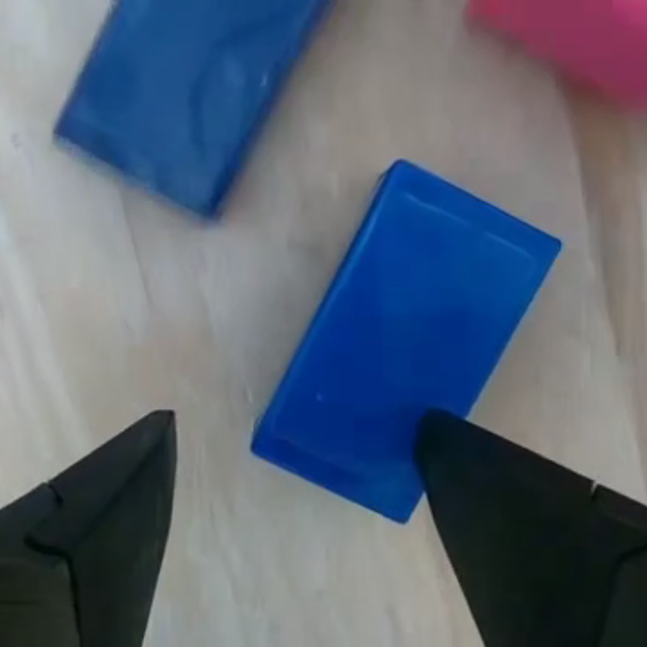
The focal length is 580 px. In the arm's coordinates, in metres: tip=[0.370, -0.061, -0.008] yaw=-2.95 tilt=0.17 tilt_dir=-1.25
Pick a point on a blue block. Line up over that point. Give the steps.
Blue block: at (405, 338)
Where the gripper would land: (297, 429)
Gap right in the picture: about 0.018 m
Gap up in the picture: about 0.019 m
Picture right, in the arm's axes = (cos(yaw), sin(yaw)) = (cos(-2.95), sin(-2.95)) = (-0.982, -0.190)
Picture up, in the arm's axes = (-sin(yaw), cos(yaw)) = (0.190, -0.982)
Move = gap right * picture right + gap up * picture up = 0.018 * (-0.982, -0.190) + 0.019 * (0.190, -0.982) = (-0.014, -0.022) m
New position = tip + move = (0.370, -0.061) + (-0.014, -0.022) = (0.356, -0.083) m
Distance to move = sqrt((-0.014)^2 + (-0.022)^2) = 0.026 m
Lined up already (within 0.02 m)? 0.026 >= 0.02, so no
